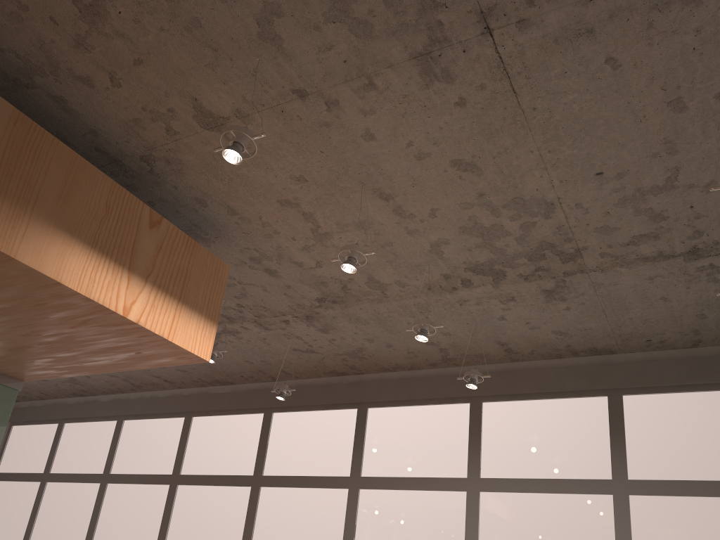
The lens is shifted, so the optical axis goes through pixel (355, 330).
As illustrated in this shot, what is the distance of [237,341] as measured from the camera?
511cm

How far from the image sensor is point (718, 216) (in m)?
2.92

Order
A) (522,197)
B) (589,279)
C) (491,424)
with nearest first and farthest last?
(522,197)
(589,279)
(491,424)

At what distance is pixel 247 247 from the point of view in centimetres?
367

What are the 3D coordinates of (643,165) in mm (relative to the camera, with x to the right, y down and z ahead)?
(1232, -704, 2652)

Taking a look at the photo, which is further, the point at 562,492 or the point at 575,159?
the point at 562,492

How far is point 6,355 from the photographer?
11.6 feet

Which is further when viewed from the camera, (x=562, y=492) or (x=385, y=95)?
(x=562, y=492)

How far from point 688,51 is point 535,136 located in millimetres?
612

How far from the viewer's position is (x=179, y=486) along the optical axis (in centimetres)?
605

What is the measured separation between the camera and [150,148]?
2912mm

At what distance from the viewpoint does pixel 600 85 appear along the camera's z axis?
7.50ft

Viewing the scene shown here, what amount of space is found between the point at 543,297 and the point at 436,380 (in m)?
1.47

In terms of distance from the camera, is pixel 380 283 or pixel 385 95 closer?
pixel 385 95

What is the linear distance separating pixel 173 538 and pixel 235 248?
11.1ft

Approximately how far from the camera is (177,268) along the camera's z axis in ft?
10.2

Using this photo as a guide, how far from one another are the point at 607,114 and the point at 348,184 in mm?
1179

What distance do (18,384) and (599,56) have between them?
12.3 feet

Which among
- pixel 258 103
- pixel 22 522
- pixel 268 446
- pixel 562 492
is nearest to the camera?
pixel 258 103

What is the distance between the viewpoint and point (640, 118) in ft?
7.91

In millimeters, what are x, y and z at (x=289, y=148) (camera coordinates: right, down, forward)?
(-299, -821, 2806)

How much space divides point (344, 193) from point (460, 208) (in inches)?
22.7

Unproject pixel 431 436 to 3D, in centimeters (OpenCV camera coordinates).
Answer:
(60, 85, 495)
